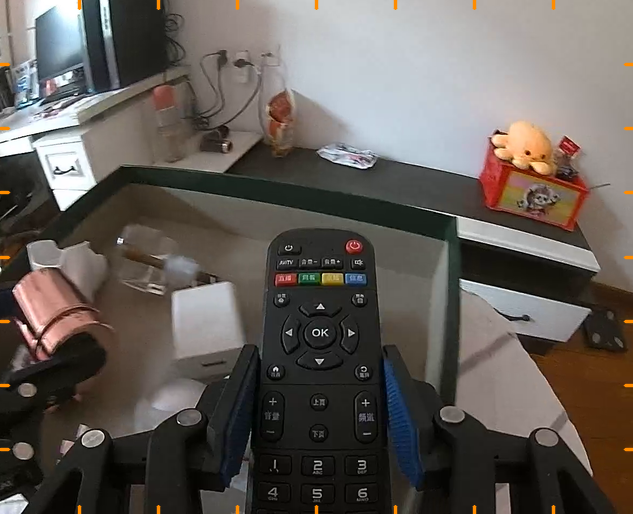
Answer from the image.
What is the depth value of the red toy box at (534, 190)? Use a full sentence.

In this image, the depth of the red toy box at (534, 190) is roughly 81.3 cm.

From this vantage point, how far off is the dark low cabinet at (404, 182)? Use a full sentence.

The dark low cabinet at (404, 182) is at a depth of 97.9 cm.

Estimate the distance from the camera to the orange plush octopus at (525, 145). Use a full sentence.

In camera coordinates, the orange plush octopus at (525, 145) has a depth of 75.9 cm.

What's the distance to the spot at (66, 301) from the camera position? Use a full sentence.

The distance between the camera and the spot at (66, 301) comes out to 12.0 cm.

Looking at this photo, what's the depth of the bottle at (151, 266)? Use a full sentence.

In this image, the depth of the bottle at (151, 266) is roughly 20.6 cm.

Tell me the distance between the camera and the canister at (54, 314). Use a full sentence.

The z-distance from the camera to the canister at (54, 314) is 11.1 cm.

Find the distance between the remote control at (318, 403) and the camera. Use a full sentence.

The distance between the lens and the remote control at (318, 403) is 9.5 cm.

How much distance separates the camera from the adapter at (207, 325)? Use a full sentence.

In this image, the depth of the adapter at (207, 325) is roughly 16.7 cm.

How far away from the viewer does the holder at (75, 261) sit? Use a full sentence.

The depth of the holder at (75, 261) is 16.9 cm.

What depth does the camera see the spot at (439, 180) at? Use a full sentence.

The spot at (439, 180) sits 101.1 cm from the camera.

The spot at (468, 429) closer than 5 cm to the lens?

No.

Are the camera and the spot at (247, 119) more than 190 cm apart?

No.

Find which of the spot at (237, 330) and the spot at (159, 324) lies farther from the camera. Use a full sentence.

Between the spot at (237, 330) and the spot at (159, 324), the greater distance from the camera belongs to the spot at (159, 324).

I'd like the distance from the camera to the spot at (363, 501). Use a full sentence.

The spot at (363, 501) appears at a camera distance of 7.4 cm.

